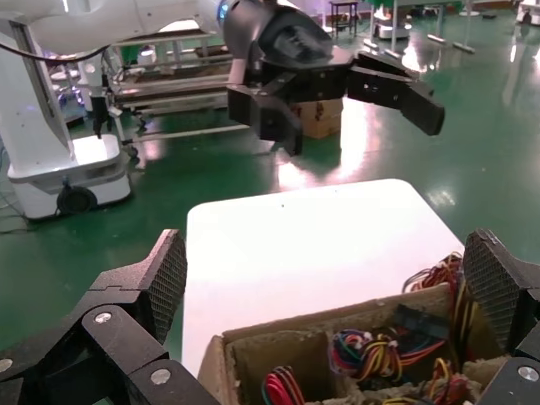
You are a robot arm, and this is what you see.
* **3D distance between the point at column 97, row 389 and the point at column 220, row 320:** 64.0 centimetres
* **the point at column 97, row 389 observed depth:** 9.9 centimetres
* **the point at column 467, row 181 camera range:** 227.4 centimetres
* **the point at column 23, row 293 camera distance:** 177.4 centimetres
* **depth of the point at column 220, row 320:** 71.9 centimetres
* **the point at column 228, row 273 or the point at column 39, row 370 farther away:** The point at column 228, row 273
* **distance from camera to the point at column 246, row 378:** 39.1 centimetres
